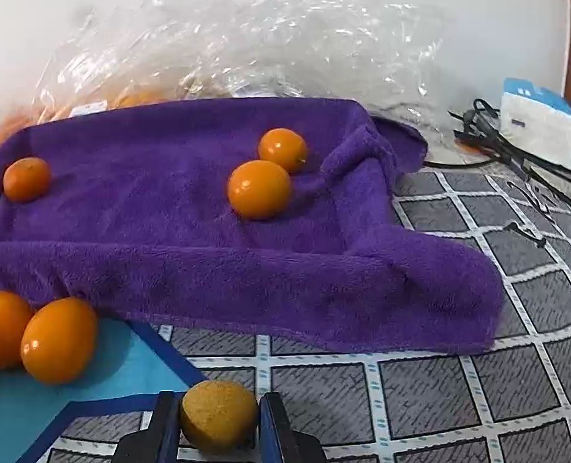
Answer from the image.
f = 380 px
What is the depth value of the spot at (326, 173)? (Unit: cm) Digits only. 22.0
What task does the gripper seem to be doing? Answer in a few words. Picking up small orange fruits
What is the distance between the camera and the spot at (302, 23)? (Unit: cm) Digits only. 34.3
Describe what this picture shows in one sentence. A gripper holds a small yellow-brown fruit above a grey and white checked surface, with several orange fruits, a purple towel and clear plastic wrapping nearby.
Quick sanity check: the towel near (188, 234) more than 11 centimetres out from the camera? Yes.
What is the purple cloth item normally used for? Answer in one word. Drying
